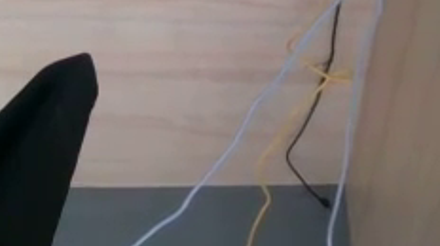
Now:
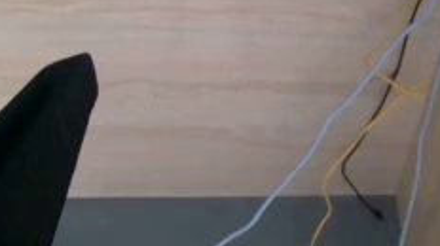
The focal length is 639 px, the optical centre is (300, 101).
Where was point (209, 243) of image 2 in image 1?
[155, 231]
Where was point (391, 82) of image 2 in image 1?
[318, 69]
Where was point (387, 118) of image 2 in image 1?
[326, 106]
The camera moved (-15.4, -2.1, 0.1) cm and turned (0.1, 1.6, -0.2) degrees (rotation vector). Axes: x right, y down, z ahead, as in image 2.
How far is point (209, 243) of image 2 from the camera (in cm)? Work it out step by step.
Match in image 1: (155, 231)
Lens distortion: small
With the camera's turn undone = (155, 231) rotated by (-0.1, -1.6, 0.2) degrees = (136, 233)
Shift in x = 136 - 209 = -73 px
Pixels from centre = 136 - 300 = -164 px
Depth = (focal length × move right - pixels from centre × move ahead) / shift = (639 × (-15.4) - (-164) × 0.1) / (-73) = (-9840.6 - (-16.4)) / (-73) = -9824.2 / (-73) = 134.6 cm
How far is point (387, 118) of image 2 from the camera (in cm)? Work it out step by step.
Match in image 1: (326, 106)
Lens distortion: small
With the camera's turn undone = (326, 106) rotated by (-0.1, -1.6, 0.2) degrees = (308, 107)
Shift in x = 308 - 387 = -79 px
Pixels from centre = 308 - 300 = 8 px
Depth = (focal length × move right - pixels from centre × move ahead) / shift = (639 × (-15.4) - 8 × 0.1) / (-79) = (-9840.6 - 0.8) / (-79) = -9841.4 / (-79) = 124.6 cm
